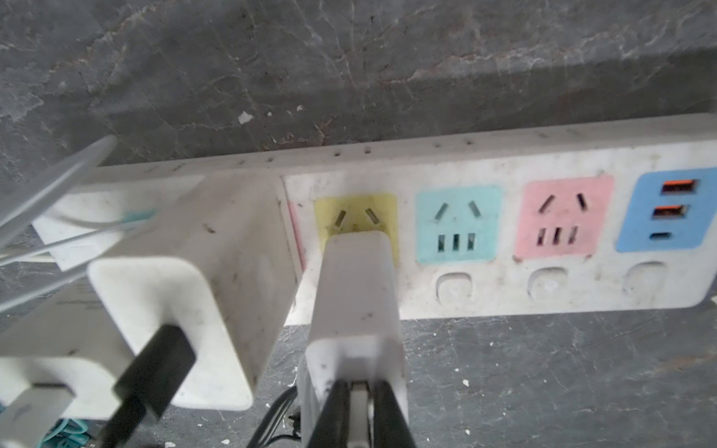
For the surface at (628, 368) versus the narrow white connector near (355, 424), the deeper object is the surface at (628, 368).
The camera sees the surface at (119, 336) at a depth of 0.09 m.
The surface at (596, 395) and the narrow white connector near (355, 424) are 0.23 m apart.
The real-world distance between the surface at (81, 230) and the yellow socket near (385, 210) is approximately 0.13 m.
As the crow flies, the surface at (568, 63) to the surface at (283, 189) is 0.13 m.
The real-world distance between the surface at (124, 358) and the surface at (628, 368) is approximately 0.28 m.
